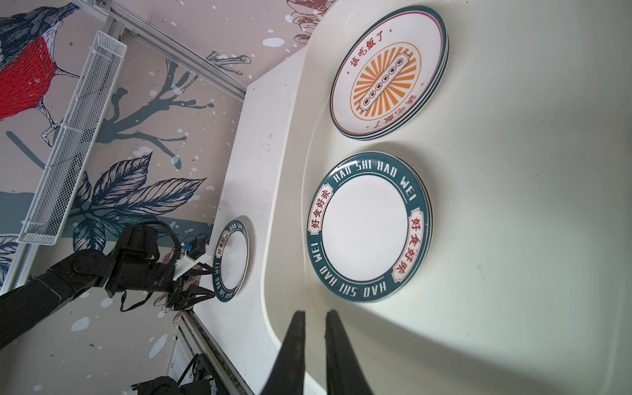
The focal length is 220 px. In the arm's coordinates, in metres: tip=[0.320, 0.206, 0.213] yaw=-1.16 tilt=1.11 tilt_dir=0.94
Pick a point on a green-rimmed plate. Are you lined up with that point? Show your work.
Green-rimmed plate: pixel (367, 227)
Spot straight below the gripper: (451, 307)
Offset right in the picture ≈ -0.077 m
Offset up in the picture ≈ 0.089 m
Picture right, in the arm's axes = (cos(yaw), sin(yaw)) = (cos(-1.16), sin(-1.16)) = (0.399, -0.917)
Picture up, in the arm's axes = (-sin(yaw), cos(yaw)) = (0.917, 0.399)
Move = offset right * picture right + offset up * picture up = -0.077 * (0.399, -0.917) + 0.089 * (0.917, 0.399) = (0.051, 0.106) m
Goal = tip + move = (0.320, 0.206) + (0.051, 0.106) = (0.371, 0.312) m
Distance to move = sqrt(0.051^2 + 0.106^2) = 0.118 m
Lined up (within 0.02 m)? 0.118 >= 0.02, so no
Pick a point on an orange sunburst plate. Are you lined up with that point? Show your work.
Orange sunburst plate: pixel (388, 73)
Spot straight below the gripper: (451, 307)
Offset right in the picture ≈ -0.008 m
Offset up in the picture ≈ 0.285 m
Picture right, in the arm's axes = (cos(yaw), sin(yaw)) = (cos(-1.16), sin(-1.16)) = (0.399, -0.917)
Picture up, in the arm's axes = (-sin(yaw), cos(yaw)) = (0.917, 0.399)
Move = offset right * picture right + offset up * picture up = -0.008 * (0.399, -0.917) + 0.285 * (0.917, 0.399) = (0.258, 0.121) m
Goal = tip + move = (0.320, 0.206) + (0.258, 0.121) = (0.578, 0.327) m
Distance to move = sqrt(0.258^2 + 0.121^2) = 0.285 m
Lined up (within 0.02 m)? 0.285 >= 0.02, so no
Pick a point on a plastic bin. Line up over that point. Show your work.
Plastic bin: pixel (513, 204)
Spot straight below the gripper: (451, 307)
Offset right in the picture ≈ 0.071 m
Offset up in the picture ≈ 0.080 m
Picture right, in the arm's axes = (cos(yaw), sin(yaw)) = (cos(-1.16), sin(-1.16)) = (0.399, -0.917)
Picture up, in the arm's axes = (-sin(yaw), cos(yaw)) = (0.917, 0.399)
Move = offset right * picture right + offset up * picture up = 0.071 * (0.399, -0.917) + 0.080 * (0.917, 0.399) = (0.102, -0.033) m
Goal = tip + move = (0.320, 0.206) + (0.102, -0.033) = (0.422, 0.173) m
Distance to move = sqrt(0.102^2 + (-0.033)^2) = 0.107 m
Lined up already (within 0.02 m)? 0.107 >= 0.02, so no
